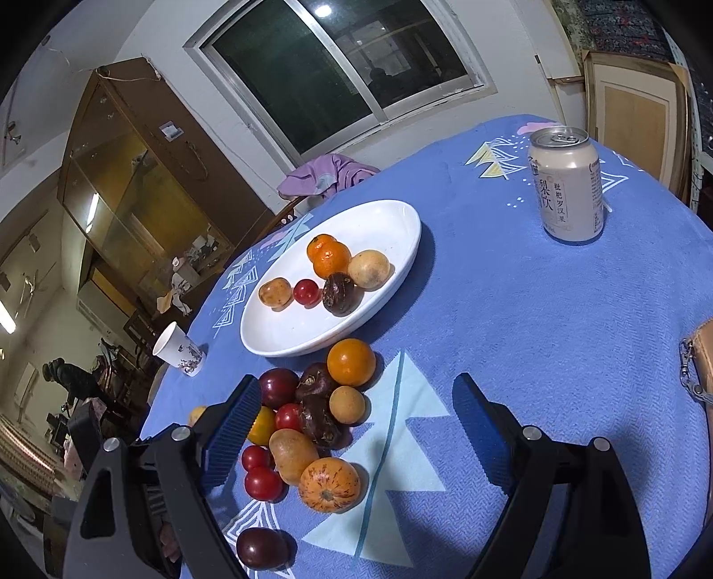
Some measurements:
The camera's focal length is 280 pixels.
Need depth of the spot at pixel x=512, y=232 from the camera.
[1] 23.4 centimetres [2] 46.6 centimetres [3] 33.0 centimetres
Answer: [1]
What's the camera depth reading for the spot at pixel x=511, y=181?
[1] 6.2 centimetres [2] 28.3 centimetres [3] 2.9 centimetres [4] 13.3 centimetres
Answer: [2]
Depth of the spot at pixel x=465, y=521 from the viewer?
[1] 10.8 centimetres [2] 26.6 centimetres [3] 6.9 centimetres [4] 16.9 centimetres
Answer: [1]
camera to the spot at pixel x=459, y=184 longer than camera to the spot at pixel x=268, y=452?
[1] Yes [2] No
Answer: [1]
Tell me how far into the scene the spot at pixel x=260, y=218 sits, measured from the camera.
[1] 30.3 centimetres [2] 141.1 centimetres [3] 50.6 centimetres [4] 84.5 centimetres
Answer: [2]
